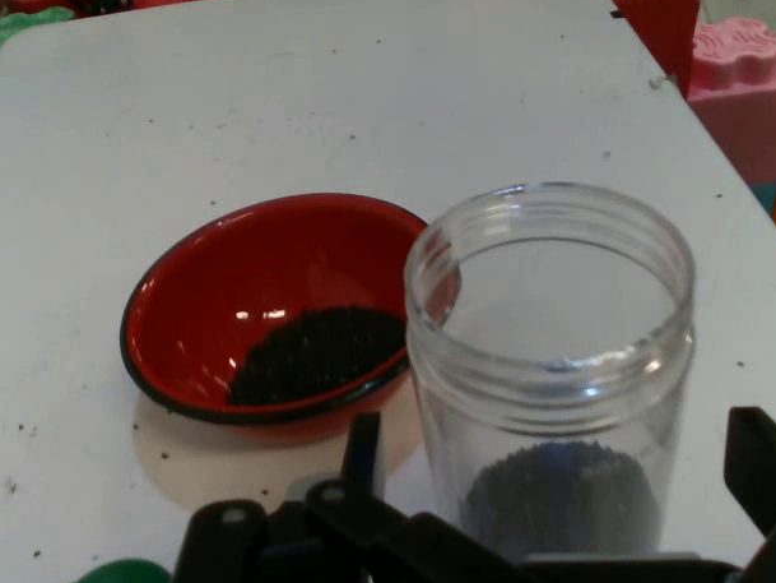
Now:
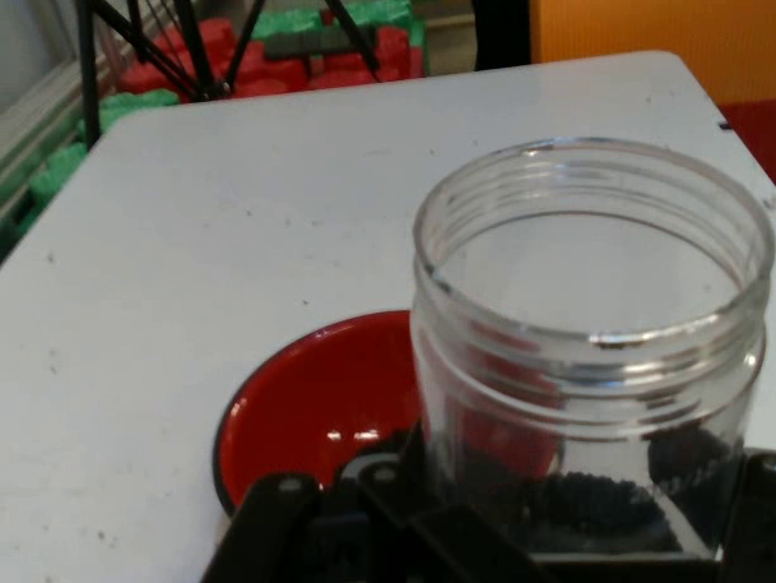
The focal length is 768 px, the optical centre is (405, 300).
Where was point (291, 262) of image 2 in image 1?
[196, 165]
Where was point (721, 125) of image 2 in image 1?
[613, 13]
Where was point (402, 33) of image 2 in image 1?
out of view
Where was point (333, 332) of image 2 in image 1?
[235, 219]
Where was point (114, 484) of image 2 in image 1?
[30, 381]
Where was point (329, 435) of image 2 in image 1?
[237, 315]
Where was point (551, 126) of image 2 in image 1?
[451, 22]
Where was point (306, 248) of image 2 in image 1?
[211, 151]
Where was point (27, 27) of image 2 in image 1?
out of view
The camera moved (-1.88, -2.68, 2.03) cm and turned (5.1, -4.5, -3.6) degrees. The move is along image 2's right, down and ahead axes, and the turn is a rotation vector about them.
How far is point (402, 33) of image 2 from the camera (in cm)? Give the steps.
In image 1: out of view, so can't triangulate
Estimated depth ≈ 109.7 cm
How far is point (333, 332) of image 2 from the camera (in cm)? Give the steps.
In image 1: (235, 219)
Lens distortion: small
Without the rotation = (235, 219) rotated by (-5.1, 4.5, 3.6) degrees = (301, 280)
Shift in y = 280 - 332 = -52 px
Pixels from centre = 280 - 300 = -20 px
Depth = (focal length · move down - pixels from centre · move ahead) / shift = (768 · (-2.68) - (-20) · 2.03) / (-52) = (-2058.24 - (-40.6)) / (-52) = -2017.64 / (-52) = 38.8 cm
